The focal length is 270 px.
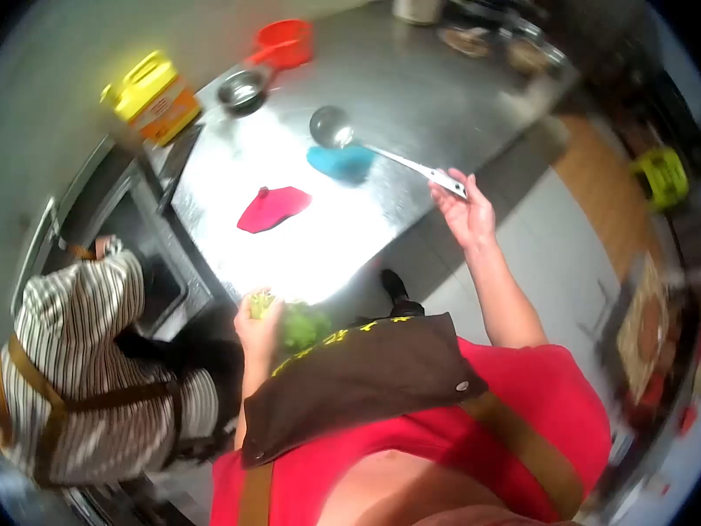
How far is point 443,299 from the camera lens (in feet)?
4.057

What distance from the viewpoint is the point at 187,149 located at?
62.2cm

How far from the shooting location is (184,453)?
38.6 centimetres

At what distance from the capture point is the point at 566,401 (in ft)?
0.494

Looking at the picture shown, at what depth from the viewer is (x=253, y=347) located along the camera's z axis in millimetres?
368

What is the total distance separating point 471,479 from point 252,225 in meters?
0.602

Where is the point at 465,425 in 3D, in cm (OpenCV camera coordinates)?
(9.0, 12.2, 16.5)

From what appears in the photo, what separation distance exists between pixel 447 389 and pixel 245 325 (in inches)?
11.62

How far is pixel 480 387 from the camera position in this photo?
0.625ft

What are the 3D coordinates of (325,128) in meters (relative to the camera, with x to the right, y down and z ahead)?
(-0.044, -0.248, 0.449)

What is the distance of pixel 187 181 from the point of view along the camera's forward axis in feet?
1.988

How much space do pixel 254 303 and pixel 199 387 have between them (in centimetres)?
29.8

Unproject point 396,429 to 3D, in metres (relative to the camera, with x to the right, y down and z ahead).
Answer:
(0.037, 0.129, 0.179)

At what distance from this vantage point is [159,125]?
0.545 metres

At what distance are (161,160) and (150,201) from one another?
133 mm

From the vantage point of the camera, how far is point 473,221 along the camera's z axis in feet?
1.289

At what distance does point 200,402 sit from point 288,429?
0.383 metres
